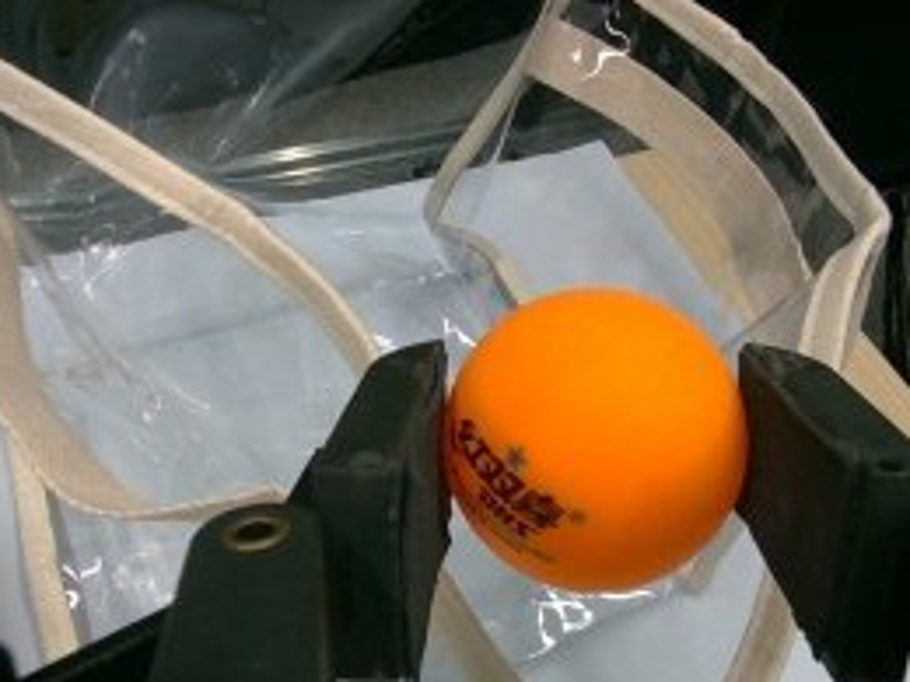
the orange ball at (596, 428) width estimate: 3 centimetres
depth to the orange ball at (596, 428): 7 centimetres
